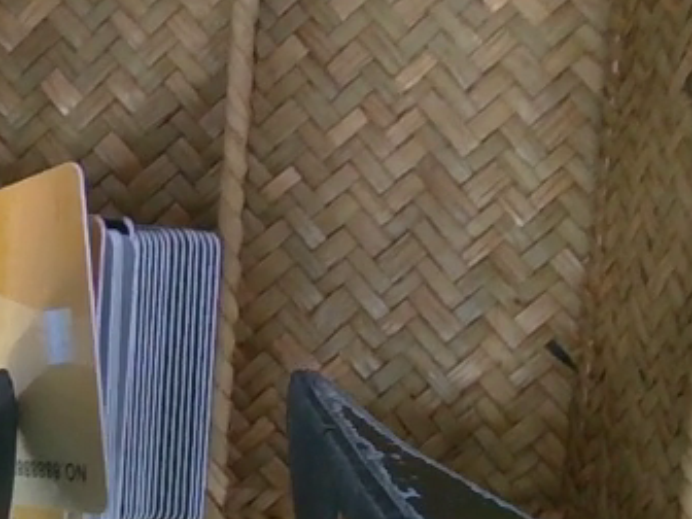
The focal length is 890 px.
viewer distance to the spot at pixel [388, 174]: 22.5 cm.
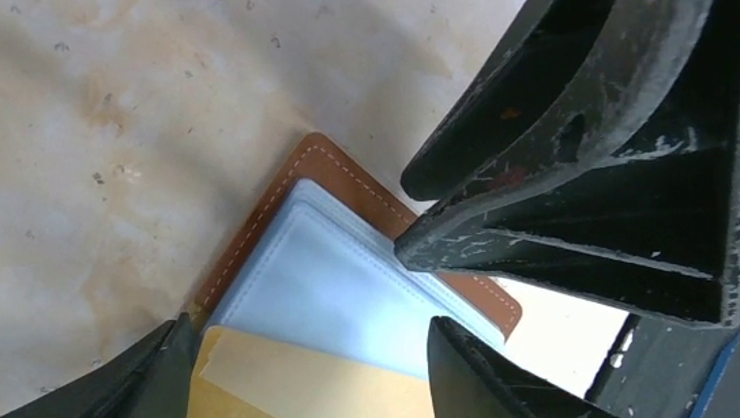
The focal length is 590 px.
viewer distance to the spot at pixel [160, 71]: 14.8 cm.
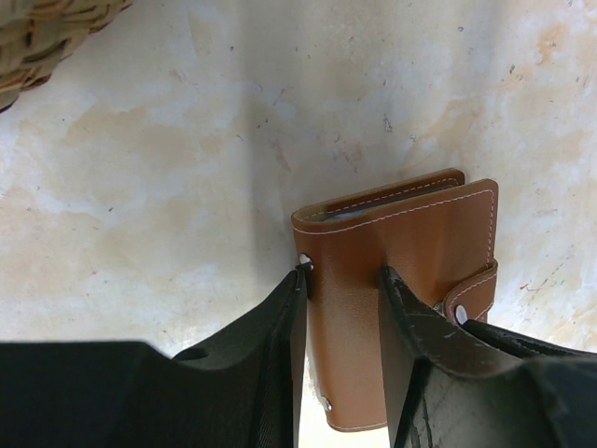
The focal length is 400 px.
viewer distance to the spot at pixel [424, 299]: 15.6 cm.
